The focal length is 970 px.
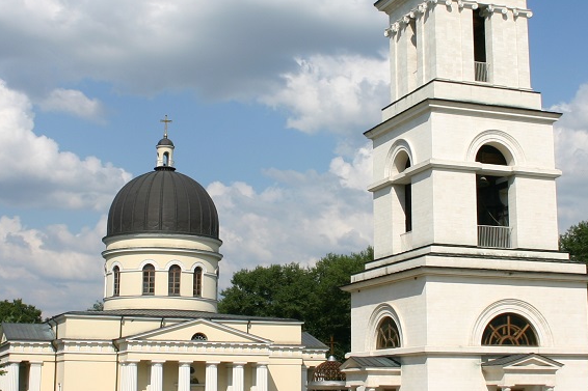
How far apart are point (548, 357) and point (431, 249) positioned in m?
4.61

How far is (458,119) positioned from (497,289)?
5.19 meters

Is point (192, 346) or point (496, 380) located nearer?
point (496, 380)

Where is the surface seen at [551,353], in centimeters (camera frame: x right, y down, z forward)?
(749, 458, 2839)

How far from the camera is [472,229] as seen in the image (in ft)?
94.1

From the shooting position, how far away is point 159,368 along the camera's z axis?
174ft

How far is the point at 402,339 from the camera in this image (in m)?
28.6

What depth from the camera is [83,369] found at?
54.3 metres

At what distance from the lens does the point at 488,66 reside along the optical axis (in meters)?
30.4

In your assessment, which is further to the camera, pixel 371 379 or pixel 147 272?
pixel 147 272

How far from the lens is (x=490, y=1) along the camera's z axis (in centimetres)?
3036

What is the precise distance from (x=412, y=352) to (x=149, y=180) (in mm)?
36102

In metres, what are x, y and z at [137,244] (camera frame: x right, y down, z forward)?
(-9.61, 2.98, 59.50)

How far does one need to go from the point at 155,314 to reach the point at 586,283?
33.0 metres

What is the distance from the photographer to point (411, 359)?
27.9 meters

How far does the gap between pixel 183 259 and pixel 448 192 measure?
33.4 meters

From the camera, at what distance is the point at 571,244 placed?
250 ft

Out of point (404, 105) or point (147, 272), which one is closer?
point (404, 105)

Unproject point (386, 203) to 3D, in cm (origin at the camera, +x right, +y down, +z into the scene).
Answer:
(301, 26, 3134)

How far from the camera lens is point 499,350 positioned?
27836mm

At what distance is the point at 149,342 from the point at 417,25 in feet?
93.8
